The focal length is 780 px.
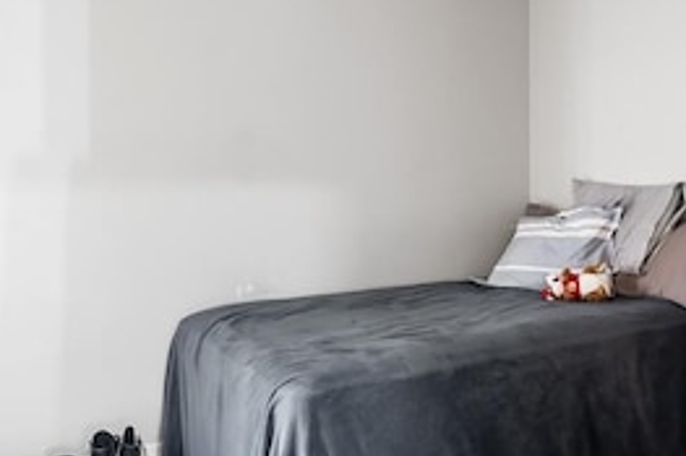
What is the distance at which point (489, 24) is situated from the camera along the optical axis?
390 cm

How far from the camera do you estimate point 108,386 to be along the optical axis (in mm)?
3226

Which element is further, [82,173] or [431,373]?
[82,173]

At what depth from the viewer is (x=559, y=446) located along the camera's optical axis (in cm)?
247

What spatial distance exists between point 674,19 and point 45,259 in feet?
8.80

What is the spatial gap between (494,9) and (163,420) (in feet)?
8.06

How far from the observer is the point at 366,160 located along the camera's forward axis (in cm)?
363

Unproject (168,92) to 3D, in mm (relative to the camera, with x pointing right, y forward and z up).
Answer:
(-657, 3248, 543)

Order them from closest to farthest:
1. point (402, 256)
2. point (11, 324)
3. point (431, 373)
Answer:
point (431, 373), point (11, 324), point (402, 256)

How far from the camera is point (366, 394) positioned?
87.1 inches

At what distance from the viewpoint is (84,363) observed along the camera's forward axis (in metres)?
3.19

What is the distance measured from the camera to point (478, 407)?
235 cm

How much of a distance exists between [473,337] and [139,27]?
1.78 meters

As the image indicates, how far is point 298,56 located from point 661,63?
5.26 ft

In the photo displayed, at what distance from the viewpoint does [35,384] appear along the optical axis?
123 inches

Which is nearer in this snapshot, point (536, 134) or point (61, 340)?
point (61, 340)

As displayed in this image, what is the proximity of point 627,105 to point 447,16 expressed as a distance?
993 mm

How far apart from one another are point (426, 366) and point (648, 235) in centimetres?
131

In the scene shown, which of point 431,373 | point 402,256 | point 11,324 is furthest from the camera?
point 402,256

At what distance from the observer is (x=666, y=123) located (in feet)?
10.6

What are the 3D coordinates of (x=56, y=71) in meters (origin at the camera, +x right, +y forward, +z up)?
(-1.01, 3.09, 0.58)

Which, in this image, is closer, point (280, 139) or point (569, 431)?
point (569, 431)

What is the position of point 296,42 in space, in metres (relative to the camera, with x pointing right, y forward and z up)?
(-0.18, 3.46, 0.81)
